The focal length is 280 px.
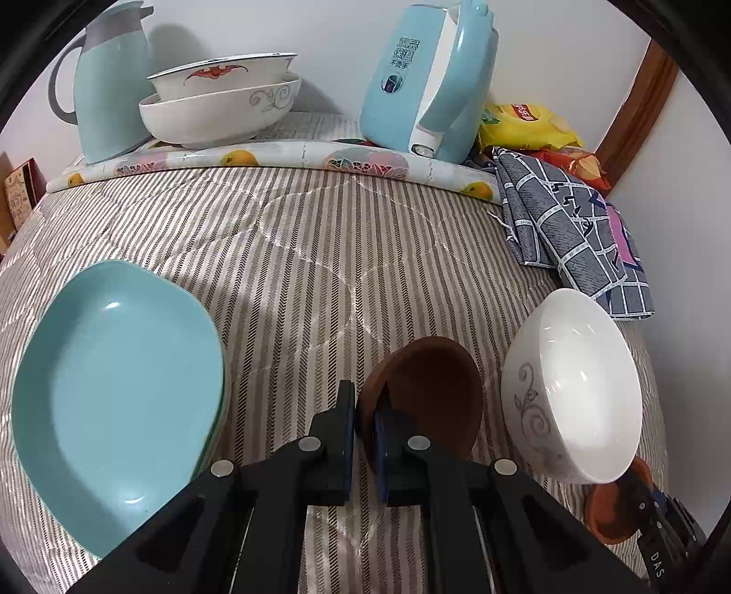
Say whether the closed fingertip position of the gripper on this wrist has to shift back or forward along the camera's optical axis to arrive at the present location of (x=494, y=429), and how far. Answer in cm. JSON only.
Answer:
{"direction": "forward", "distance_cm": 2.0}

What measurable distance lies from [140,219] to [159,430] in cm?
18.6

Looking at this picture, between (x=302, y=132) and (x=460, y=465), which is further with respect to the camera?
(x=302, y=132)

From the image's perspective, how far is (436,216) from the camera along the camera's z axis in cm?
24.3

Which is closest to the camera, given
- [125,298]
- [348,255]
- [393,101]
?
[125,298]

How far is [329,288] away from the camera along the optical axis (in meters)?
0.179

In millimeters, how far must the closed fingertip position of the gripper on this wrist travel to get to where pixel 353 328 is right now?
47

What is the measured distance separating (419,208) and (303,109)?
0.275 metres

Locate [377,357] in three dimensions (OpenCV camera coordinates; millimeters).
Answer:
(9, 23, 161)

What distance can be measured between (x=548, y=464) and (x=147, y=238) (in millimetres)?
306

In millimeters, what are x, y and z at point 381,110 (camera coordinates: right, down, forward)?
(22, -229, 250)

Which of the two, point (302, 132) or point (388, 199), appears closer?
point (388, 199)

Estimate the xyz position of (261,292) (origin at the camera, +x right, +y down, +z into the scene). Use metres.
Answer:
(-0.062, -0.016, 0.168)

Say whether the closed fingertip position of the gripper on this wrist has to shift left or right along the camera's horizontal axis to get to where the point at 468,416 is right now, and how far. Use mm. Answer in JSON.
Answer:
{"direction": "right", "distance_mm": 50}

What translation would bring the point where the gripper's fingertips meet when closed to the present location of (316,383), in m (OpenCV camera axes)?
(-0.024, 0.001, 0.016)

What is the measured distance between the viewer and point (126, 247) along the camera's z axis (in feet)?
0.535

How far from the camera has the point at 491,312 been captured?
7.73 inches

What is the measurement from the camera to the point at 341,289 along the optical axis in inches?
7.12

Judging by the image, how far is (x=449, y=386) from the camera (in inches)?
5.05

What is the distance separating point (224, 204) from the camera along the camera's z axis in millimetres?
201

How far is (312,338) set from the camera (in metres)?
0.159

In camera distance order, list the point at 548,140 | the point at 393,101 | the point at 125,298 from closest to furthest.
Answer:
1. the point at 125,298
2. the point at 393,101
3. the point at 548,140

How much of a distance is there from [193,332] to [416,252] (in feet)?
0.547

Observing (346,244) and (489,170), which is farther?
(489,170)

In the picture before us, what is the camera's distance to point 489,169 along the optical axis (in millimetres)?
267

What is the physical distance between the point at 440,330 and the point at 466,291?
0.045 meters

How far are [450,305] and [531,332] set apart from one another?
2.87 inches
